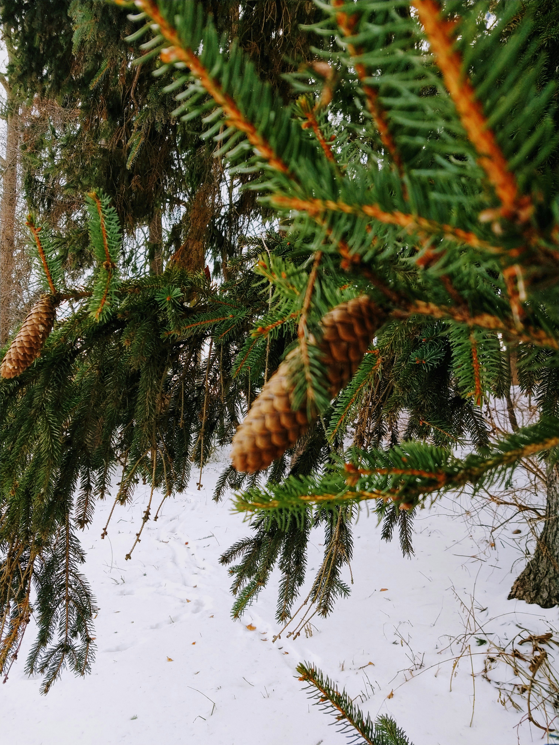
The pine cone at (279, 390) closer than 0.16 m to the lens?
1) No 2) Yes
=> 1
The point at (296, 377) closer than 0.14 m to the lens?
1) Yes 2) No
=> 2
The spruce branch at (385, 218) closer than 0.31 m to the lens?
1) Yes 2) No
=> 1
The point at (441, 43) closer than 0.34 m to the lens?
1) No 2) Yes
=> 2
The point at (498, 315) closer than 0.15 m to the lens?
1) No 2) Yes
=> 1
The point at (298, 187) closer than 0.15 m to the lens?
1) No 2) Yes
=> 1
